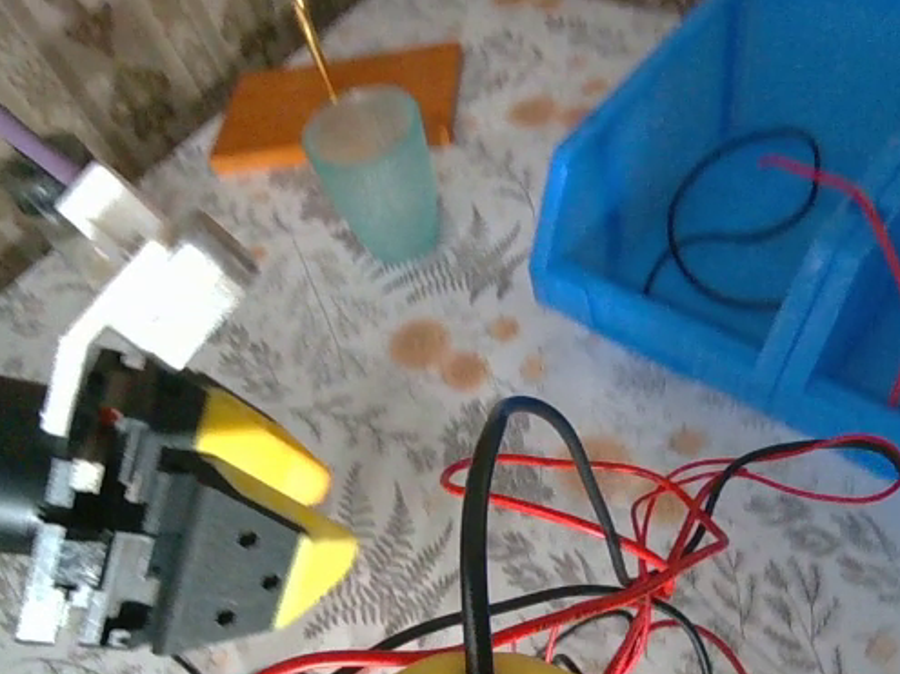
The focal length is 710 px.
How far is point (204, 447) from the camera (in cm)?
27.5
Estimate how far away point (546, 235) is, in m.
0.394
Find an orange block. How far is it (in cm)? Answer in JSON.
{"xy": [273, 104], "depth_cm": 62.6}
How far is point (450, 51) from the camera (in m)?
0.612
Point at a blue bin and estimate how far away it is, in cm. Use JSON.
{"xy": [859, 66], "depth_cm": 42.6}
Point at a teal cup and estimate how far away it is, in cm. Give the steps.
Position in the image: (366, 148)
Opposite edges: (351, 89), (395, 261)
Size in pixels = √((395 - 351)² + (261 - 89)²) = 178 px
Actual size ≈ 11.4 cm
Distance from the camera = focal length · actual size / size in pixels = 710 · 11.4 / 178 = 45.5 cm
